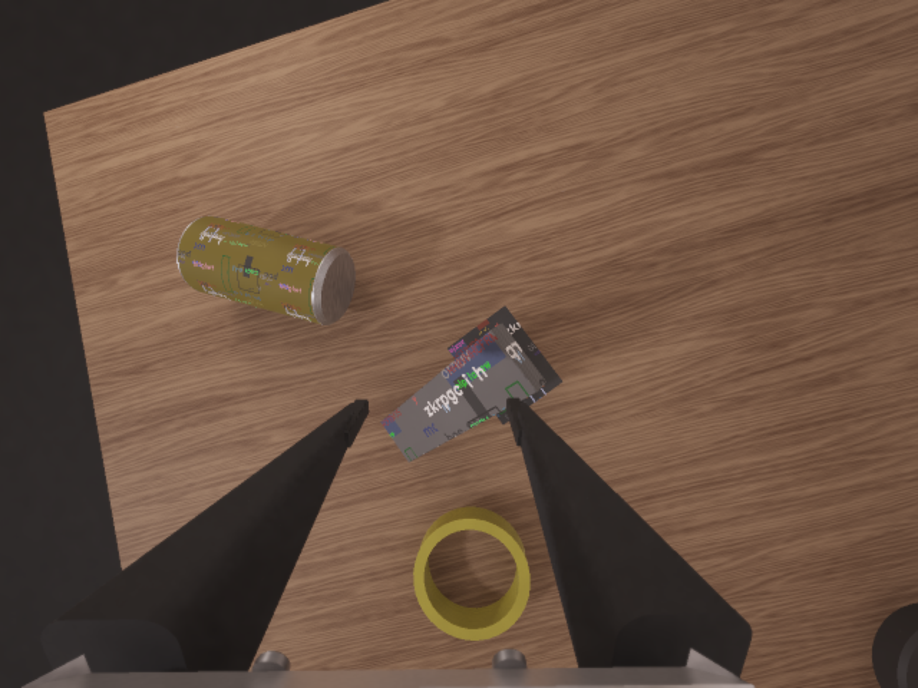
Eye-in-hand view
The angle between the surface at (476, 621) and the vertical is 1 deg.
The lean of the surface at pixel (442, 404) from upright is 47 deg.
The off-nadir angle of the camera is 6 deg.
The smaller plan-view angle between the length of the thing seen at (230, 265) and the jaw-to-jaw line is 15 deg.
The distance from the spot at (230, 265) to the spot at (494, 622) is 14 inches.
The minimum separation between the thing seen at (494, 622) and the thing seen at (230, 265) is 7 inches.
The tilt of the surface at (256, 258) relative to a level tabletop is 4 deg.
